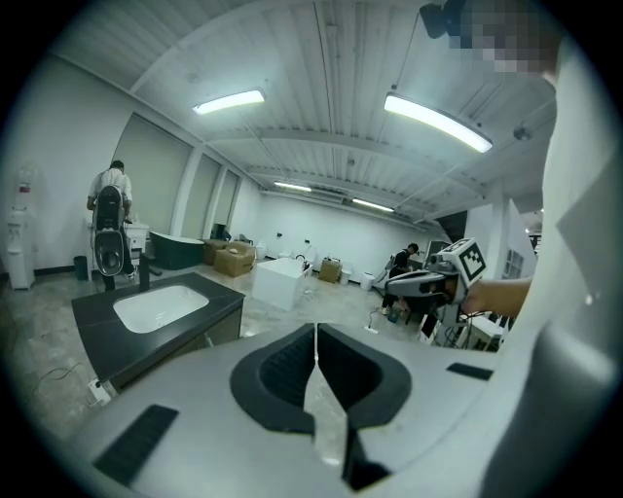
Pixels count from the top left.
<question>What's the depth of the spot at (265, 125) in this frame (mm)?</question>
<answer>Approx. 2100 mm</answer>
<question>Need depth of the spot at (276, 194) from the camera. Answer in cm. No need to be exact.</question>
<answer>Approx. 503 cm</answer>
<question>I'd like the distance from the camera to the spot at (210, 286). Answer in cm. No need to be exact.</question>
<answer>Approx. 82 cm</answer>
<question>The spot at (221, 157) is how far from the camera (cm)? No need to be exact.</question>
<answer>Approx. 317 cm</answer>
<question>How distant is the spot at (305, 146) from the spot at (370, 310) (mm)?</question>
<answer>Approx. 3711 mm</answer>
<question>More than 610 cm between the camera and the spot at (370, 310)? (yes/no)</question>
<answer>No</answer>
